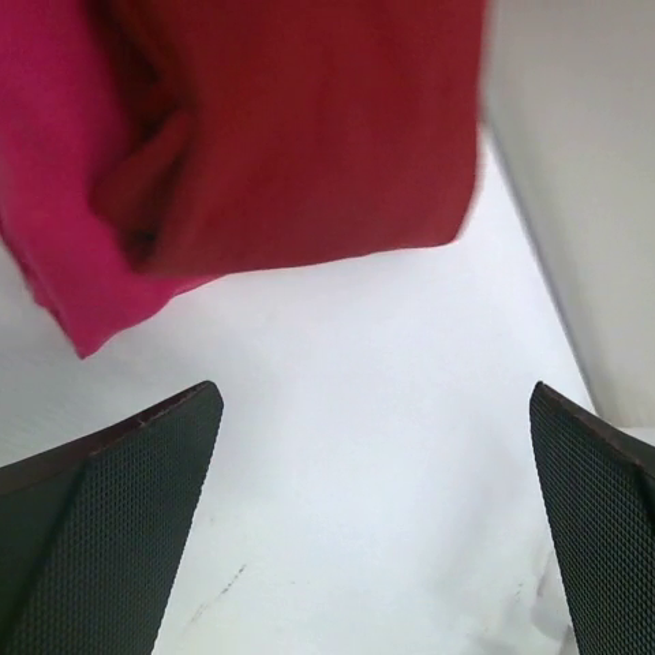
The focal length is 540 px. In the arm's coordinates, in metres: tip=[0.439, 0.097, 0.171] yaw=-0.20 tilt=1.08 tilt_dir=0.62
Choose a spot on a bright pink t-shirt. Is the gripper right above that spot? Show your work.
Bright pink t-shirt: pixel (52, 261)
Going straight down, the gripper lands at: (126, 331)
Offset right in the picture ~ -0.031 m
Offset up in the picture ~ 0.033 m
Picture right, in the arm's axes = (cos(yaw), sin(yaw)) = (cos(-0.20), sin(-0.20)) = (0.980, -0.199)
Picture up, in the arm's axes = (-sin(yaw), cos(yaw)) = (0.199, 0.980)
Move = offset right * picture right + offset up * picture up = -0.031 * (0.980, -0.199) + 0.033 * (0.199, 0.980) = (-0.024, 0.039) m
New position = tip + move = (0.439, 0.097) + (-0.024, 0.039) = (0.415, 0.136) m
Length of the move = sqrt((-0.024)**2 + 0.039**2) = 0.046 m
Lined up (within 0.02 m)? 0.046 >= 0.02, so no
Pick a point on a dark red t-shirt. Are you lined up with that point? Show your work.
Dark red t-shirt: pixel (299, 137)
Going straight down, the gripper lands at: (126, 331)
Offset right in the picture ~ 0.060 m
Offset up in the picture ~ 0.086 m
Picture right, in the arm's axes = (cos(yaw), sin(yaw)) = (cos(-0.20), sin(-0.20)) = (0.980, -0.199)
Picture up, in the arm's axes = (-sin(yaw), cos(yaw)) = (0.199, 0.980)
Move = offset right * picture right + offset up * picture up = 0.060 * (0.980, -0.199) + 0.086 * (0.199, 0.980) = (0.076, 0.072) m
New position = tip + move = (0.439, 0.097) + (0.076, 0.072) = (0.515, 0.169) m
Length of the move = sqrt(0.076**2 + 0.072**2) = 0.105 m
Lined up (within 0.02 m)? 0.105 >= 0.02, so no
